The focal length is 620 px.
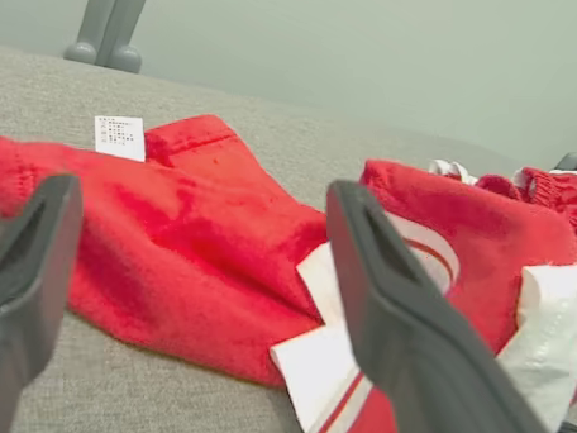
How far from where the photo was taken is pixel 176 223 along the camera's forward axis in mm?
284

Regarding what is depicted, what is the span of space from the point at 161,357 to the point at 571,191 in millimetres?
393

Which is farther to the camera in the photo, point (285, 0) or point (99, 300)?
point (285, 0)

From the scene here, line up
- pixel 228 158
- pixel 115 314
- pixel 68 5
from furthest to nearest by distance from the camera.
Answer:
pixel 68 5
pixel 228 158
pixel 115 314

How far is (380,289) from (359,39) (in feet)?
2.960

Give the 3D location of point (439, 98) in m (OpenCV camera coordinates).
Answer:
(0.250, -0.199, 1.096)

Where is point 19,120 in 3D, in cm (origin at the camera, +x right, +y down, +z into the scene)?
(-14.5, -5.2, 32.0)

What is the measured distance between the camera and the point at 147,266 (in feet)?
0.832

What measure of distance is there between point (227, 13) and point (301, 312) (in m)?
0.631

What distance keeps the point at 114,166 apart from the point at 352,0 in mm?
697

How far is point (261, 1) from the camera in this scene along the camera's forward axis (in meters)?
0.836

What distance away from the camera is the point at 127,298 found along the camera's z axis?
251mm

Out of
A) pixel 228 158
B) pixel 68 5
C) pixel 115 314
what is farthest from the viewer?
pixel 68 5

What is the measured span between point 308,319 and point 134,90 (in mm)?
213

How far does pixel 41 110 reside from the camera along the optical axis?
1.101ft

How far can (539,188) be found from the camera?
49.9 centimetres

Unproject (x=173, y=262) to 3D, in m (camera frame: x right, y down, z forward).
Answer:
(-0.049, 0.020, 0.263)

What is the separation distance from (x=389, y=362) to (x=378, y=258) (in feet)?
0.052

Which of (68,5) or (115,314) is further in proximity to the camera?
(68,5)

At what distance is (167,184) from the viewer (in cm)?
29.7

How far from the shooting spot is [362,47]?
95.8 cm

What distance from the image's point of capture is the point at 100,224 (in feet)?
0.831
